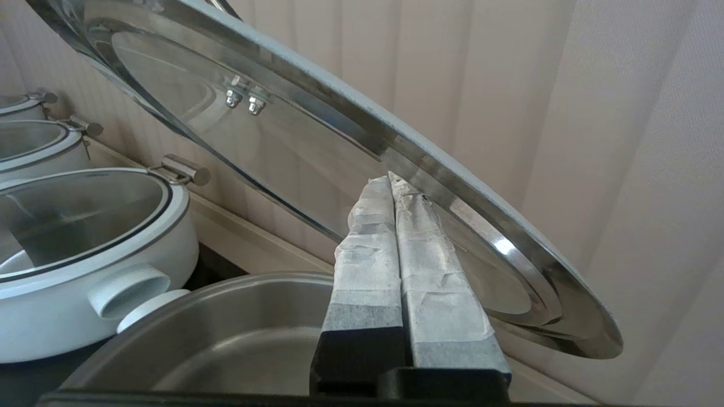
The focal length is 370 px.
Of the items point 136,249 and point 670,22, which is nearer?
point 670,22

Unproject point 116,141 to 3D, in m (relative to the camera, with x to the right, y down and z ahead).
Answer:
(-0.612, -0.152, 0.895)

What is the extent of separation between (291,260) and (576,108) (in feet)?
1.422

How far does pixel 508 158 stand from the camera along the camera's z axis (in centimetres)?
33.7

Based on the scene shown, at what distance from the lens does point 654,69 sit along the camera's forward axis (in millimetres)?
256

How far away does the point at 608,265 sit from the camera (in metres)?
0.318

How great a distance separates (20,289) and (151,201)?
21.2 cm

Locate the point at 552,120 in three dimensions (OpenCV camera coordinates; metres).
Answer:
(0.161, -0.069, 0.304)

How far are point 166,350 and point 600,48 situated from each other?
0.469 m

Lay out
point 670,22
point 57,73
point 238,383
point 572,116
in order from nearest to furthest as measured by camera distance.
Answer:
point 670,22, point 572,116, point 238,383, point 57,73

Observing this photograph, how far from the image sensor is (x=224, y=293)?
395mm

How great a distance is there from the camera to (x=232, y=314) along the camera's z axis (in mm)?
404

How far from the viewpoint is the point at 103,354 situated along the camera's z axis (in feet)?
1.019

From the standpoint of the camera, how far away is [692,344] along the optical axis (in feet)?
0.991

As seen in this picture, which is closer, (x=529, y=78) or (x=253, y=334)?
(x=529, y=78)

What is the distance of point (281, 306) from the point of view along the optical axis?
0.417 meters

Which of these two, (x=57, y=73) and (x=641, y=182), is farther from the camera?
(x=57, y=73)

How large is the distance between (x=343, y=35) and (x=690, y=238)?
36.7 centimetres

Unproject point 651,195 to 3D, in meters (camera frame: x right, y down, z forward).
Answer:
(0.229, -0.006, 0.283)

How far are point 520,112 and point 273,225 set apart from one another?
17.13 inches

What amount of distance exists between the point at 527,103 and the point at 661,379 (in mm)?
282

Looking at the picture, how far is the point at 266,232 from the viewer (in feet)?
2.083

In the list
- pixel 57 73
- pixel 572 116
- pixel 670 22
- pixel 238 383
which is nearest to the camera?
pixel 670 22
